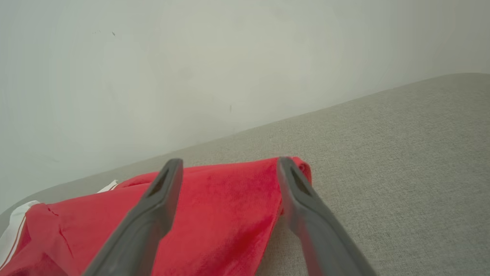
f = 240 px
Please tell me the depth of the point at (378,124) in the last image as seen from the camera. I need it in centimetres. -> 31.0
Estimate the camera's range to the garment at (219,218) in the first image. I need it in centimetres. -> 17.9
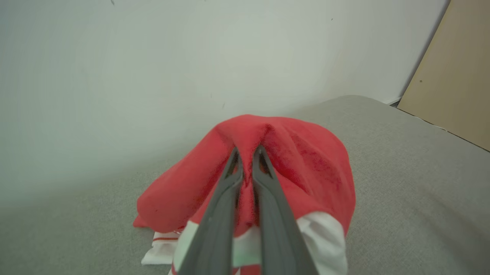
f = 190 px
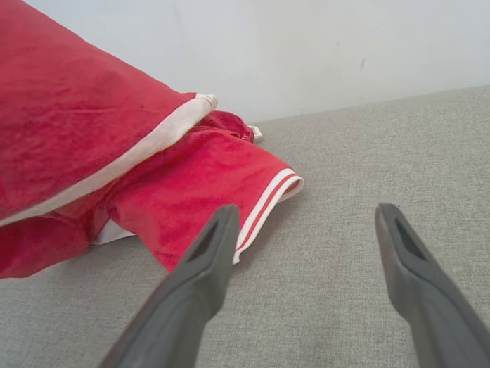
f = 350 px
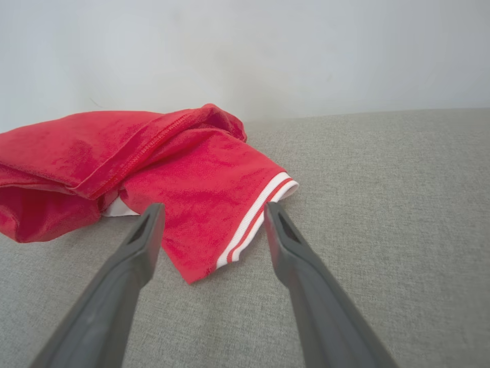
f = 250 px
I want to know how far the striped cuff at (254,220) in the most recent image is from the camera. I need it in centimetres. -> 16.9
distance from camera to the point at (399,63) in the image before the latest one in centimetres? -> 45.5
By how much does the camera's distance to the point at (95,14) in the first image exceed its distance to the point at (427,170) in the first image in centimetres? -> 25.0
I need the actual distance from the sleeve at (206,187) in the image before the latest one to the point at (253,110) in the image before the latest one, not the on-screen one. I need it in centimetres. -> 36.2
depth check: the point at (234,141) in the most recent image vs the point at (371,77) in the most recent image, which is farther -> point at (371,77) in the most recent image
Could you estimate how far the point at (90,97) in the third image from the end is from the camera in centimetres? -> 33.5
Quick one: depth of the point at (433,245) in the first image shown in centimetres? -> 17.0
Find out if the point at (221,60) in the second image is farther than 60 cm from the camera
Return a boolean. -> false
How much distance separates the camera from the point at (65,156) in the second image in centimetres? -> 35.5
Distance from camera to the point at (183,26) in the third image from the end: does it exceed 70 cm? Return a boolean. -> false
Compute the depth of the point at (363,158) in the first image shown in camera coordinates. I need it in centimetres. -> 26.3
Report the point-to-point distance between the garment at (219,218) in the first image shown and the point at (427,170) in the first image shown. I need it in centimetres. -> 19.8
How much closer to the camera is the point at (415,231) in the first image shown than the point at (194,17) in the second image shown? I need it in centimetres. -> 18.0
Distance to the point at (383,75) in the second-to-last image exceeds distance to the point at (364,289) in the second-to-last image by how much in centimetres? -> 29.5
